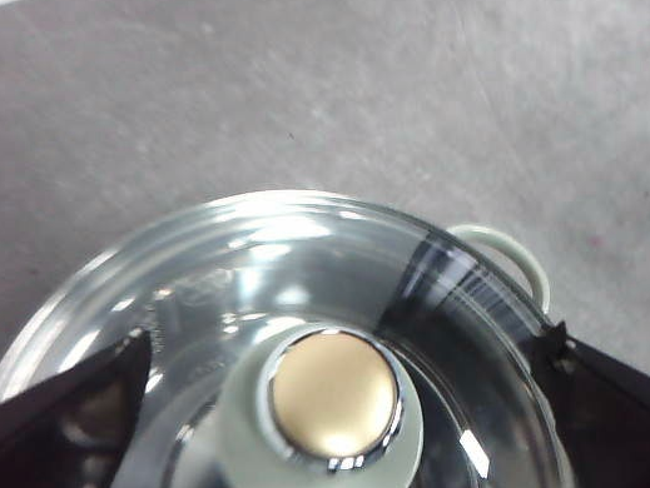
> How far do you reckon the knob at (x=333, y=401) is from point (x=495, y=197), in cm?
roughly 36.6 cm
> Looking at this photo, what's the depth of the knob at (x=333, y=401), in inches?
roughly 7.3 in
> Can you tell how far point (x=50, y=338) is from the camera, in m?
roughly 0.246 m
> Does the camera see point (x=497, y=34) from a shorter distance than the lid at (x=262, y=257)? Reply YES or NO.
NO
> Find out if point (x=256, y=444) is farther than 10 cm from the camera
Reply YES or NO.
YES
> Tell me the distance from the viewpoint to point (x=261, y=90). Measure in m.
roughly 0.537 m
